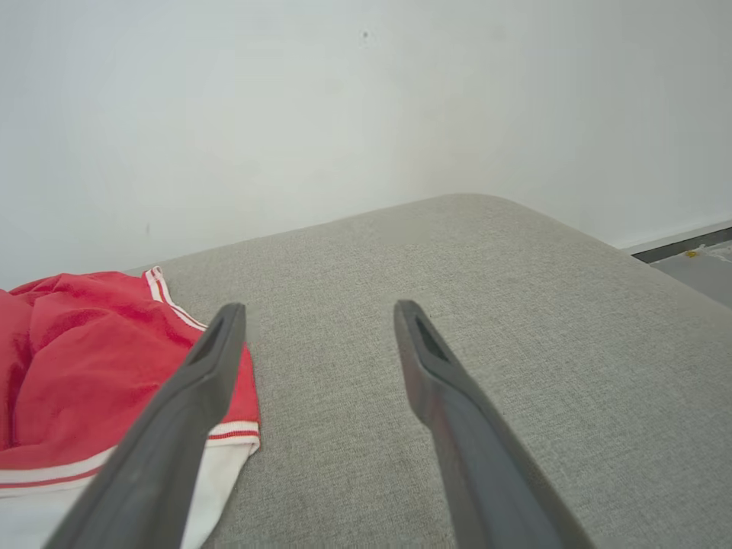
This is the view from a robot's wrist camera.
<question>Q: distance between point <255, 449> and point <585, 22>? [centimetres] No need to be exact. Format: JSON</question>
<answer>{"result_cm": 73}</answer>
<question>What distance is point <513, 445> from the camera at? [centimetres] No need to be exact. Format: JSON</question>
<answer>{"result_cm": 7}</answer>
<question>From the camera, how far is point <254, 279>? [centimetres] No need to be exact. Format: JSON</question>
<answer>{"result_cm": 34}</answer>
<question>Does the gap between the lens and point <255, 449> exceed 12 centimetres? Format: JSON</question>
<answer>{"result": true}</answer>
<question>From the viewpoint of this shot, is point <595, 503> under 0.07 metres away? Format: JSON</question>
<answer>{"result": false}</answer>
